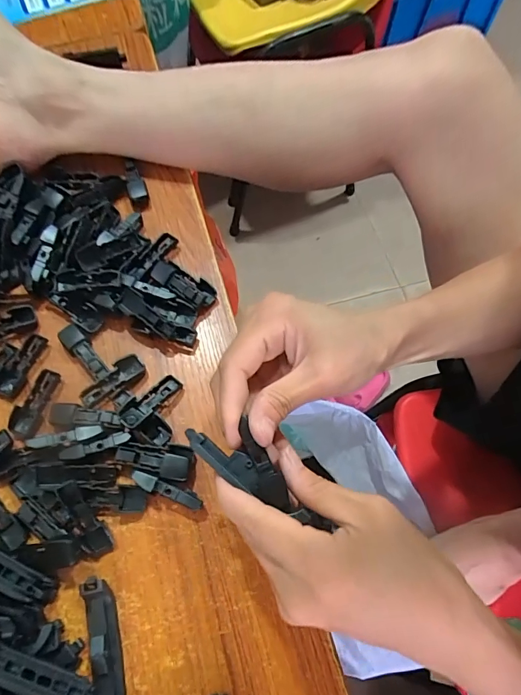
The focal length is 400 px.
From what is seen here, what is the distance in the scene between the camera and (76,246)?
1.057 ft

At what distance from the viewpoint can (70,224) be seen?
1.108ft

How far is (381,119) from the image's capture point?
1.140 ft

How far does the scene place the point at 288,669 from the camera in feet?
0.689

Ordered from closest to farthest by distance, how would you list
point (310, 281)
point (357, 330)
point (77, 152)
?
point (357, 330) → point (77, 152) → point (310, 281)

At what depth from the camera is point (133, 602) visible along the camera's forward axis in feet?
0.736

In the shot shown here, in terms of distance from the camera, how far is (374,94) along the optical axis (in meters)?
0.348

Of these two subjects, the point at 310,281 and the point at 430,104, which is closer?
the point at 430,104

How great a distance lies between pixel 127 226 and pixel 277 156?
0.457 feet

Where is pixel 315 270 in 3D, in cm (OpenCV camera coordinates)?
(13.7, -18.0, 107.3)

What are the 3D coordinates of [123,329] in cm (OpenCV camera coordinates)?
(-10.7, -1.1, 31.2)

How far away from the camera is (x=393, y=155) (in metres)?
0.360

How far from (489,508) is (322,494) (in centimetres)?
36.0

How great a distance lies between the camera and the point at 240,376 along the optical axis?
20.2 centimetres

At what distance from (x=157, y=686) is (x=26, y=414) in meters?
0.199

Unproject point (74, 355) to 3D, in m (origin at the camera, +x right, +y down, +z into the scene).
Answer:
(-0.140, 0.008, 0.296)

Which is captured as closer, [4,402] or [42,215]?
[4,402]

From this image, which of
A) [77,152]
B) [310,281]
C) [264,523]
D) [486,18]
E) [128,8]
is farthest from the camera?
[486,18]

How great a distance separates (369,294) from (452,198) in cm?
69.8

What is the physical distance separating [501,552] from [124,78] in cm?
54.1

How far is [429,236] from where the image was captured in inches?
14.52

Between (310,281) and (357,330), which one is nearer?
(357,330)

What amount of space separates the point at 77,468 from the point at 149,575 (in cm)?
8.4
